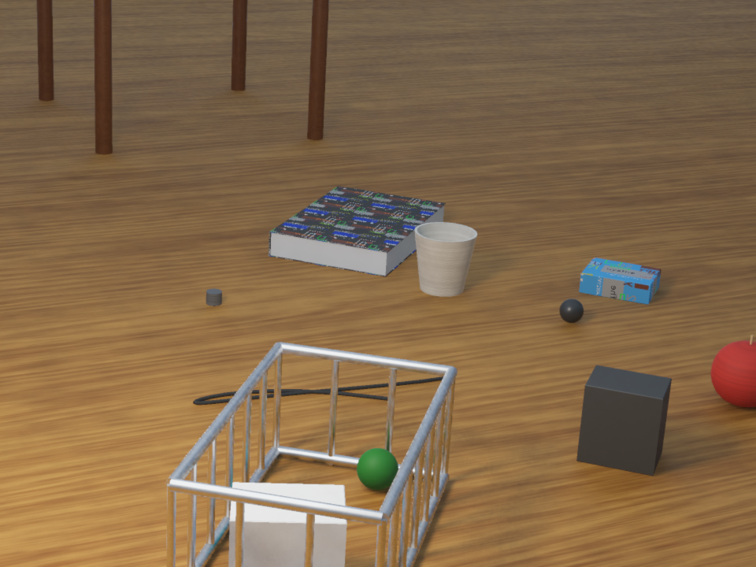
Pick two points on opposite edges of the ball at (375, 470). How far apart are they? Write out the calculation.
Real size ≈ 3.9 cm
Opposite edges: (367, 487), (386, 449)
Apparent size = sqrt((386 - 367)^2 + (487 - 449)^2) = 42 px
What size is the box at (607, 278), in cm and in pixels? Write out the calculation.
Real size ≈ 10.2 cm
Opposite edges: (581, 274), (658, 287)
Apparent size = sqrt((658 - 581)^2 + (287 - 274)^2) = 78 px
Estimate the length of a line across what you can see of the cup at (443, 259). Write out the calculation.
Real size ≈ 6.7 cm
Opposite edges: (417, 259), (470, 259)
Apparent size = 470 - 417 = 53 px
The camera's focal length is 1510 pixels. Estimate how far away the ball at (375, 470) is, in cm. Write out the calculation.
Depth = focal length * real size / apparent size = 1510 * 3.9 / 42 = 140.2 cm
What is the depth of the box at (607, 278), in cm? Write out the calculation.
Depth = focal length * real size / apparent size = 1510 * 10.2 / 78 = 197.5 cm
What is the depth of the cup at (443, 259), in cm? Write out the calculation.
Depth = focal length * real size / apparent size = 1510 * 6.7 / 53 = 190.9 cm
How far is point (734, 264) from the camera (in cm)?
213.2
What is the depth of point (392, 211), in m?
2.16
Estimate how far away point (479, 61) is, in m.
3.36
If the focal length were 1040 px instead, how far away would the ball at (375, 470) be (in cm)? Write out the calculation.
Depth = focal length * real size / apparent size = 1040 * 3.9 / 42 = 96.6 cm
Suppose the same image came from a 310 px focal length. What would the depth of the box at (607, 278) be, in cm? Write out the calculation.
Depth = focal length * real size / apparent size = 310 * 10.2 / 78 = 40.5 cm
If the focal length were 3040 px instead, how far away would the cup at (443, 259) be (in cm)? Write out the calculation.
Depth = focal length * real size / apparent size = 3040 * 6.7 / 53 = 384.3 cm
